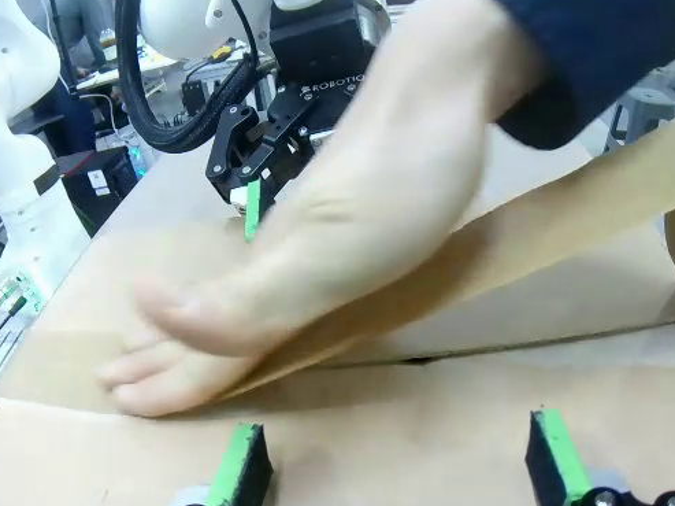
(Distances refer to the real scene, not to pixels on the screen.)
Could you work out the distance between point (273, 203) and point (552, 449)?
7.7 inches
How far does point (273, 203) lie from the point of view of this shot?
10.5 inches
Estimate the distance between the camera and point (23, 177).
22.1 inches
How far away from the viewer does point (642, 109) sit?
77.6 inches
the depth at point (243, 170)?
10.3 inches
